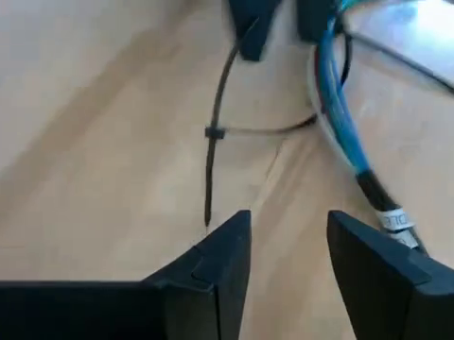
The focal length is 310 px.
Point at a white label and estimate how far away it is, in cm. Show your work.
Pixel: (395, 221)
Opposite edges: (380, 222), (409, 218)
Apparent size = sqrt((409 - 380)**2 + (222 - 218)**2) = 29 px
Physical size ~ 1.6 cm
Distance = focal length * physical size / apparent size = 310 * 1.6 / 29 = 17.1 cm
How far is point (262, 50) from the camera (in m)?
0.15
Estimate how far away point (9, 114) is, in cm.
14.3
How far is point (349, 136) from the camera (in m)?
0.17
